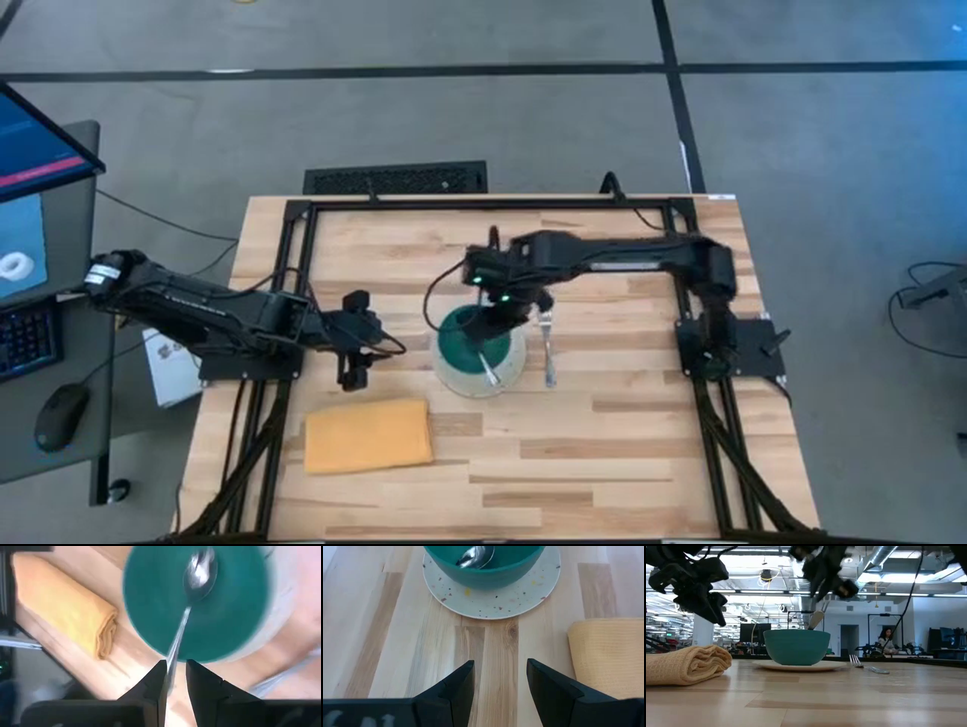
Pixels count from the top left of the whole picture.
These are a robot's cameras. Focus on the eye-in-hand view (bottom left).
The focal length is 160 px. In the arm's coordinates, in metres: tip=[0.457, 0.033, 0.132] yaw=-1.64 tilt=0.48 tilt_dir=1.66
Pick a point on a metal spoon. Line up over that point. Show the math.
Metal spoon: pixel (200, 571)
Going straight down, the gripper lands at: (210, 620)
Error right in the image ≈ -0.021 m
Error up in the image ≈ 0.053 m
Image right, in the arm's axes = (cos(yaw), sin(yaw)) = (cos(-1.64), sin(-1.64)) = (-0.069, -0.998)
Image up, in the arm's axes = (-sin(yaw), cos(yaw)) = (0.998, -0.069)
Move = error right × image right + error up × image up = -0.021 × (-0.069, -0.998) + 0.053 × (0.998, -0.069) = (0.054, 0.017) m
New position = tip + move = (0.457, 0.033) + (0.054, 0.017) = (0.511, 0.050) m
Distance to move = √(0.054² + 0.017²) = 0.057 m
Already lined up (within 0.02 m)? 0.057 ≥ 0.02, so no
